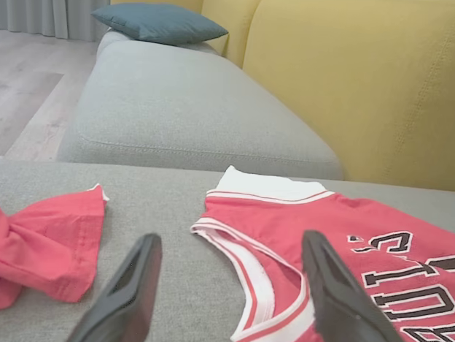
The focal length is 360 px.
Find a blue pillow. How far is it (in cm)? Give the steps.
Location: (166, 23)
Edges: (99, 21), (220, 26)
Size in the image = √((220 − 99)² + (26 − 21)²) = 121 px
True size ≈ 56.9 cm
Distance = focal length × true size / size in the image = 360 × 56.9 / 121 = 169.3 cm
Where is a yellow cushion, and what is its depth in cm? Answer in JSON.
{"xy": [406, 69], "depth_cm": 65.5}
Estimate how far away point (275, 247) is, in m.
0.327
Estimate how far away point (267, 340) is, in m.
0.214
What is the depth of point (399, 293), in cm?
29.1
